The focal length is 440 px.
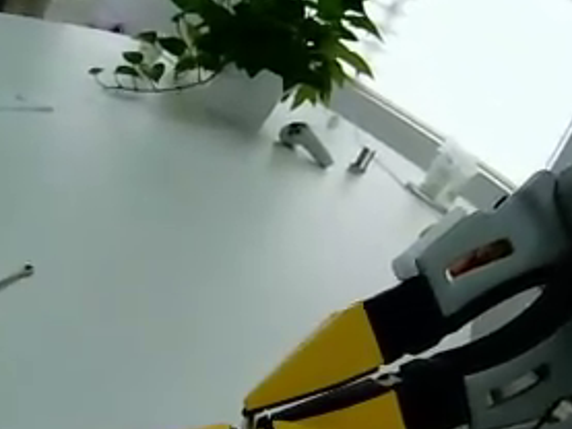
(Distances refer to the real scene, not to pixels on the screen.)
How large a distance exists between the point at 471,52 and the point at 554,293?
96.04 inches

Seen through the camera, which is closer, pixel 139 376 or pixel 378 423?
pixel 378 423

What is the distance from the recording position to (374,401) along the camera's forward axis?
4.79 inches

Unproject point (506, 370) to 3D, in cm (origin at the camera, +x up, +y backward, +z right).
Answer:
(-4.9, -12.3, 7.3)

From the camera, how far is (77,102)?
21.36 inches

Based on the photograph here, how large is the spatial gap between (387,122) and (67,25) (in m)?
1.780

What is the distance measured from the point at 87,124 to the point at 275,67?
1.247 ft

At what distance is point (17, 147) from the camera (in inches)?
14.40

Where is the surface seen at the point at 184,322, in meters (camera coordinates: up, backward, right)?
(-0.075, -0.292, -0.070)

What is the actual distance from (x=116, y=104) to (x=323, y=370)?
59.5cm

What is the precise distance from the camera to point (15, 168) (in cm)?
33.7

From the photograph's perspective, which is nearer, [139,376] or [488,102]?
[139,376]

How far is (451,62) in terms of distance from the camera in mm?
2235

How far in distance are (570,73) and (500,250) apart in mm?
2492

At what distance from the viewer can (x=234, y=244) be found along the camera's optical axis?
1.392 ft

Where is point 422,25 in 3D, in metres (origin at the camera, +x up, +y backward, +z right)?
(1.079, -2.265, 0.796)

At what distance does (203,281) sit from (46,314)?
0.456ft

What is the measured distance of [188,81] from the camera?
0.775 metres

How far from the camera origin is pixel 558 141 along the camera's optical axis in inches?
80.80

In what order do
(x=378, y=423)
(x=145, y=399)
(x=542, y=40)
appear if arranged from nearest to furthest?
(x=378, y=423) → (x=145, y=399) → (x=542, y=40)

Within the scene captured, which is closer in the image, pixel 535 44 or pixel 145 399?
pixel 145 399

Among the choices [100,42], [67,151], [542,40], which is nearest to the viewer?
[67,151]

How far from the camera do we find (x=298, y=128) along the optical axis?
2.957ft
